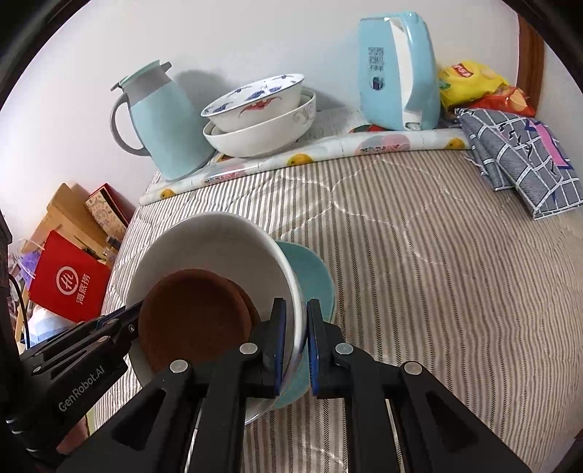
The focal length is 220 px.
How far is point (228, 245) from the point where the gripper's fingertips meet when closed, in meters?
0.059

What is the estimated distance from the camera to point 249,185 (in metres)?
0.321

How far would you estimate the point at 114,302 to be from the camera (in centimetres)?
27.5

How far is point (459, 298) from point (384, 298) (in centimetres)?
7.8

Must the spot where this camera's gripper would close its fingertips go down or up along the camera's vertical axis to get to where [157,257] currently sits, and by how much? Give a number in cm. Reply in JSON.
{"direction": "up", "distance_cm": 3.1}

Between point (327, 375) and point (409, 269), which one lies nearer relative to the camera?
point (327, 375)

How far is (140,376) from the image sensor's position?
0.312 feet

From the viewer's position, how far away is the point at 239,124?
0.902 feet

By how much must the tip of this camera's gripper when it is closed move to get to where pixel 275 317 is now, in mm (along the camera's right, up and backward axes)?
(-11, 5, 32)

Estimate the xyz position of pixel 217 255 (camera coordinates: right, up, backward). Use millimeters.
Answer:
(-52, -5, -143)

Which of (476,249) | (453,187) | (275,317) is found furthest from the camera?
(453,187)

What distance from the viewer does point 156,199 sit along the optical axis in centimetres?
36.7

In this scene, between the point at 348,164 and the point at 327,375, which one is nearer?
the point at 327,375

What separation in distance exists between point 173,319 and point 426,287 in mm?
211

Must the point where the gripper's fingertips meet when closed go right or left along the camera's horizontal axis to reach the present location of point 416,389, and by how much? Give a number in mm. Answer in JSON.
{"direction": "right", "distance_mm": 38}

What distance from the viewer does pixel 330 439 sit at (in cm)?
13.6

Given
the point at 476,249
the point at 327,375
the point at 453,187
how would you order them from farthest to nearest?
1. the point at 453,187
2. the point at 476,249
3. the point at 327,375

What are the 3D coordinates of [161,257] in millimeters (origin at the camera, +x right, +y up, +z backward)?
(-91, -6, -133)

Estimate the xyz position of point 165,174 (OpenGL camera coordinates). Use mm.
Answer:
(-263, 148, -381)

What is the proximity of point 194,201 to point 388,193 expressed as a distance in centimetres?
29.4

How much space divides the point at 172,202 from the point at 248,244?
31.0 centimetres

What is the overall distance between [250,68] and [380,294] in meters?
0.451

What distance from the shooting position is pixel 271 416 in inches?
6.18

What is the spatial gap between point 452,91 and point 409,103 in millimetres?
148

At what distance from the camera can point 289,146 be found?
32.0cm

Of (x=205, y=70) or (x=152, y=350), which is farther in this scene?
(x=205, y=70)

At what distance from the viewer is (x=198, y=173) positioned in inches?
13.69
